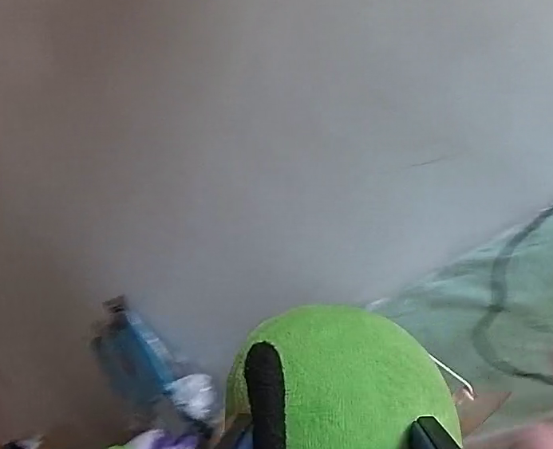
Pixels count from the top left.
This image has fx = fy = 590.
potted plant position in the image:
not in frame
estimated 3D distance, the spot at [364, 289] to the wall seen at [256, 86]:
0.32 m
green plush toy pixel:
[336, 397]
